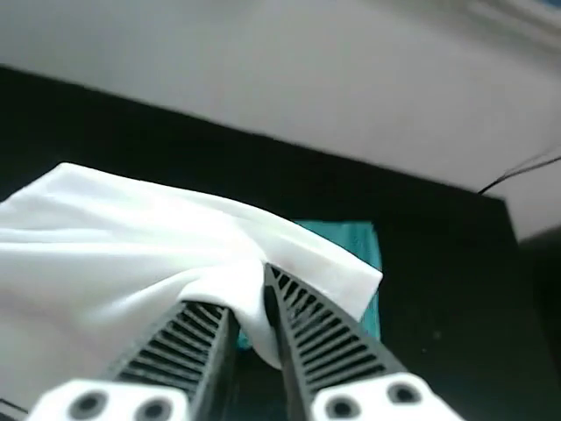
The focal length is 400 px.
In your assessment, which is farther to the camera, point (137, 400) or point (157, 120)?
point (157, 120)

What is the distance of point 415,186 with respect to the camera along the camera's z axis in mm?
605

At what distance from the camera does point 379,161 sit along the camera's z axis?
60.7 centimetres

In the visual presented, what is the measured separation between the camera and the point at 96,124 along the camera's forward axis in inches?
19.73

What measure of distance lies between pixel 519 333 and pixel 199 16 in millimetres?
550

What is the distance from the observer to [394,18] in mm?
406

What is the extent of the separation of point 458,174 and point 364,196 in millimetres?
166

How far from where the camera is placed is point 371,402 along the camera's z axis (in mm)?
72

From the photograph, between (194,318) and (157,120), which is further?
(157,120)

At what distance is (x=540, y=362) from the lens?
1.655 ft

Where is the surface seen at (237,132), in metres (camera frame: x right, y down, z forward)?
(-0.054, -0.101, 0.561)

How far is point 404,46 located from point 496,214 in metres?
0.340

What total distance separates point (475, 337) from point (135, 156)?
0.474 meters

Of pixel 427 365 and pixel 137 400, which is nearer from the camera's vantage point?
pixel 137 400

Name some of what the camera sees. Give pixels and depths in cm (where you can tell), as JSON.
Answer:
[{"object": "white shirt", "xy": [115, 228]}, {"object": "teal shirt", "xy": [351, 241], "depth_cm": 51.0}, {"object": "pale wall", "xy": [307, 71], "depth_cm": 47.7}]

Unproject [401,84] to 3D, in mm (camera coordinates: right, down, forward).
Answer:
(150, -143, 478)

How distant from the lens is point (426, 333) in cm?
47.5

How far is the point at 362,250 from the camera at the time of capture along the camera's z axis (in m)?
0.507
